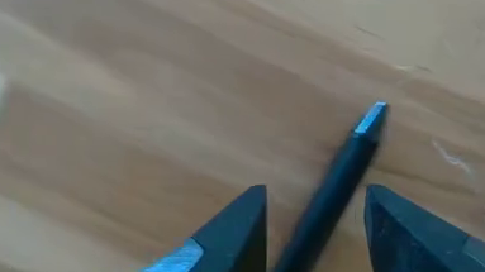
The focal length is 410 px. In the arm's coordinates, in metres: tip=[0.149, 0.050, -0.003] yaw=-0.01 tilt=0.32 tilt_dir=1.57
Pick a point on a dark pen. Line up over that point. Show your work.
Dark pen: at (337, 184)
Going straight down, the gripper lands at: (321, 196)
Error right in the picture ≈ 0.005 m
Error up in the picture ≈ 0.003 m
Picture right, in the arm's axes = (cos(yaw), sin(yaw)) = (cos(-0.01), sin(-0.01)) = (1.000, -0.010)
Picture up, in the arm's axes = (-sin(yaw), cos(yaw)) = (0.010, 1.000)
Move = error right × picture right + error up × picture up = 0.005 × (1.000, -0.010) + 0.003 × (0.010, 1.000) = (0.005, 0.003) m
New position = tip + move = (0.149, 0.050) + (0.005, 0.003) = (0.154, 0.053) m
Distance to move = √(0.005² + 0.003²) = 0.006 m
Lined up before the move (within 0.02 m)? 0.006 < 0.02, so yes
